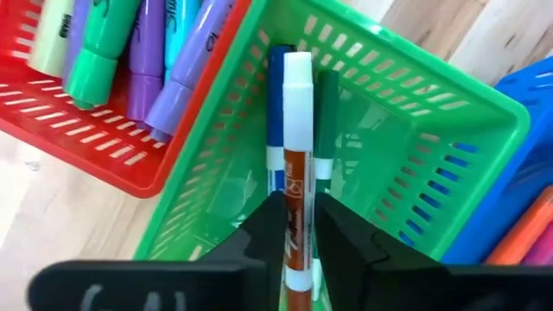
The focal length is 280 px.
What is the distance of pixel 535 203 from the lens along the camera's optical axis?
159 millimetres

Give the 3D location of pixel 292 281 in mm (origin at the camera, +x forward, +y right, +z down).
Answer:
(101, 5, 45)

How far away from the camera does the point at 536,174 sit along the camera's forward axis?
159mm

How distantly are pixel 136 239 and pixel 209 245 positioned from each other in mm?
48

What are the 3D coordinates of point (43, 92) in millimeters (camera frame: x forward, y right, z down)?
(134, -114, -32)

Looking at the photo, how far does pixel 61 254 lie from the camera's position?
0.180m

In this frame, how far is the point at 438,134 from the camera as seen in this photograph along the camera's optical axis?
14.1 centimetres

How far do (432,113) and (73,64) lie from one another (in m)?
0.171

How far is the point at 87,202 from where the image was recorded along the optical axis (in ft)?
0.564

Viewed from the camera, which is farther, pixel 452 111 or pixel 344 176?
pixel 344 176

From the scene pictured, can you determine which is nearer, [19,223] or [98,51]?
[98,51]

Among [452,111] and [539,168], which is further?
[539,168]

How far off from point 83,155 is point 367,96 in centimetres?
13.8

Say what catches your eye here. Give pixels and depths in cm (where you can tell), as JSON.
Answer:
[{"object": "green bin", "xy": [449, 112], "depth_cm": 12.4}, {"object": "blue marker", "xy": [276, 95]}, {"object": "brown-and-white marker", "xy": [297, 164], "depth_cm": 9.5}, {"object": "red bin", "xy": [52, 112], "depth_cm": 12.5}]

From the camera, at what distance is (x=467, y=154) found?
119 millimetres

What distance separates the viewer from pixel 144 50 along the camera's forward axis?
135 mm

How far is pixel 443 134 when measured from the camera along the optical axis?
138 mm

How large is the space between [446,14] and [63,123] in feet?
0.638
